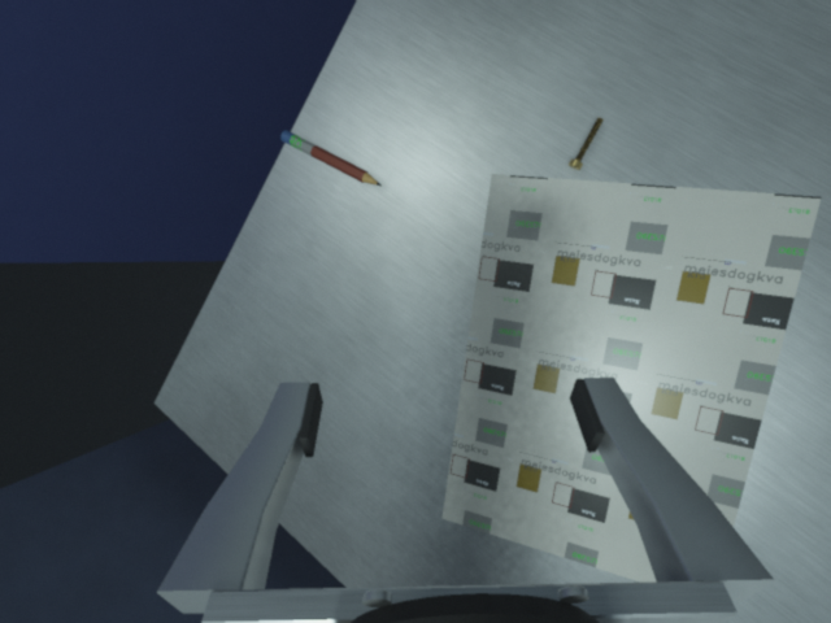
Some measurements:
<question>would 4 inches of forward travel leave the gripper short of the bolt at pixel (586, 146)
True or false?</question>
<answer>True.</answer>
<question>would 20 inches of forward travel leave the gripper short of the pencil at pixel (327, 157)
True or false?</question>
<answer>False.</answer>
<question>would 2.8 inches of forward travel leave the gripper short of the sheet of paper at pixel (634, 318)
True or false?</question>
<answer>True.</answer>
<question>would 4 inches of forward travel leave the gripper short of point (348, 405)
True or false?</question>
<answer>True.</answer>
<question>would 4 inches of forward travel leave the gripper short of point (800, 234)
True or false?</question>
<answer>True.</answer>
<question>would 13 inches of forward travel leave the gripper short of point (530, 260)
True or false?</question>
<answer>False.</answer>
